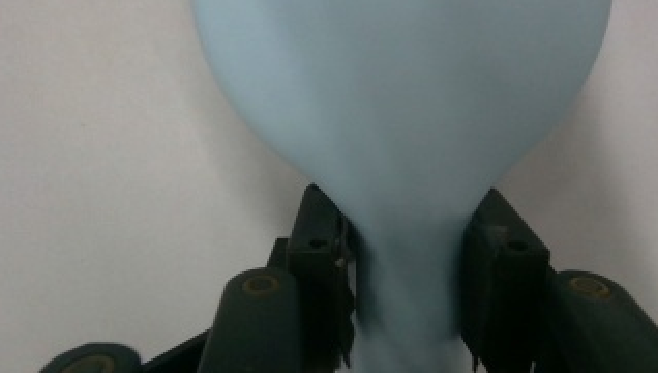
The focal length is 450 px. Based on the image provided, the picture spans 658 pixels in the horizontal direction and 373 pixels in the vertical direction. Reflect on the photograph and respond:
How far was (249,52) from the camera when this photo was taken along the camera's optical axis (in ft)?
0.20

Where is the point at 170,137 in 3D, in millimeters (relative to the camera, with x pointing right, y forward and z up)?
(-37, 107, 11)

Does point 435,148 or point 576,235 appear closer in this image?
point 435,148

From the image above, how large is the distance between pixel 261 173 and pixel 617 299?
0.250 feet

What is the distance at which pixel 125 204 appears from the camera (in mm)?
108

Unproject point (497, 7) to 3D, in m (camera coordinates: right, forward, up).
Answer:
(0.023, 0.059, 0.024)

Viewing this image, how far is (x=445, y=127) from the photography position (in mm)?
65

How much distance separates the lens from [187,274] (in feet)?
0.36

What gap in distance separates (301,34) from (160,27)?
58 mm

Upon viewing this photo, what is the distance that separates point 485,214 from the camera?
7.9cm

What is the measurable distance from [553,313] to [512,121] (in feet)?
0.10

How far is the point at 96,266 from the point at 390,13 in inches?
3.59

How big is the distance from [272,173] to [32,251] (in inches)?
2.33

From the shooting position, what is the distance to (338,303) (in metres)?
0.07

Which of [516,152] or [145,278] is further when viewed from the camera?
[145,278]

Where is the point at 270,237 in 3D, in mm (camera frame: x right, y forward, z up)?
(-14, 110, -12)

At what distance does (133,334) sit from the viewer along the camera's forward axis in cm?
11.2

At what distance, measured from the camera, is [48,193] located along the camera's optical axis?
10.8 cm

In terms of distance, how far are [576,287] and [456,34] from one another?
0.137 ft

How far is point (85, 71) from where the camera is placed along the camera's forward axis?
10.5 cm

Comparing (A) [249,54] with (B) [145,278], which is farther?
(B) [145,278]
